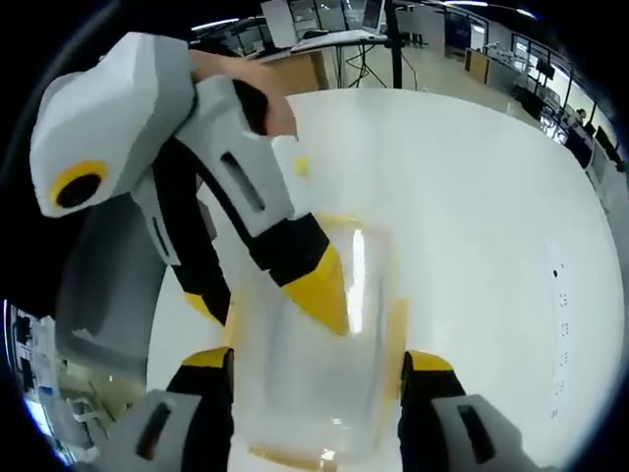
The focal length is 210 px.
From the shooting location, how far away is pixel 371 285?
0.20 meters

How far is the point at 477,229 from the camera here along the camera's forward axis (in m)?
0.19

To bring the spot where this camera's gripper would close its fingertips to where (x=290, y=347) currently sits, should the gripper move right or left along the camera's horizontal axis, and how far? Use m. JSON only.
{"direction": "left", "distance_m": 0.036}

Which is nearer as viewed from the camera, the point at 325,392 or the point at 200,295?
the point at 200,295

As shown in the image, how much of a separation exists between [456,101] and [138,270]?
79.1cm

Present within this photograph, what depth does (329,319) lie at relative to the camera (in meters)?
0.09

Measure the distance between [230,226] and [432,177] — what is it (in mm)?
287

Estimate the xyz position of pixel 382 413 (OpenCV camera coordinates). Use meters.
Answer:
(0.062, 0.149, 0.139)

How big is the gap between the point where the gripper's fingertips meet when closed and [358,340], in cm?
6.2

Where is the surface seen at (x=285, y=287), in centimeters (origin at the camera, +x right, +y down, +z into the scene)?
(-1.3, 1.5, 8.5)

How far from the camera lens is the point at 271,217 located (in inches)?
2.83

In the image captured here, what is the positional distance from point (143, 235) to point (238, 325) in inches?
9.33

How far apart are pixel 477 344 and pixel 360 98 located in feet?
1.66

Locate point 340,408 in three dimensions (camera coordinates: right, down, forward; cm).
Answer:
(2.3, 14.5, 15.0)

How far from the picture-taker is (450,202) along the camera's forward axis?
21.7 cm

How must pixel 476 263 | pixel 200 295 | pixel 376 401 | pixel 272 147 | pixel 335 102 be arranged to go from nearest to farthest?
pixel 272 147 → pixel 200 295 → pixel 376 401 → pixel 476 263 → pixel 335 102

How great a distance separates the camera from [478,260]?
18.0cm

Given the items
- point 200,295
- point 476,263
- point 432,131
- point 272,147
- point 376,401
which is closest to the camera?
point 272,147

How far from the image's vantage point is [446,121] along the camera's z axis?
29.5cm

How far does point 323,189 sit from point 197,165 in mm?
205

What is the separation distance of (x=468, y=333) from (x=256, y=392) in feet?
0.73

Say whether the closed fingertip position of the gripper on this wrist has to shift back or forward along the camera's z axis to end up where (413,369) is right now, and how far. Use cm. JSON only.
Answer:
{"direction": "back", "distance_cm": 5.5}

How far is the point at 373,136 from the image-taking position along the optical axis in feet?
0.97

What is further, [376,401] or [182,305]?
[182,305]

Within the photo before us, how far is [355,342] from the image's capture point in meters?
0.18

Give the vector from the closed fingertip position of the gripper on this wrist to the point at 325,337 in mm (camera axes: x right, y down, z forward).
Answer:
(-2, 26, 55)

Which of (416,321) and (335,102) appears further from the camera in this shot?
(335,102)
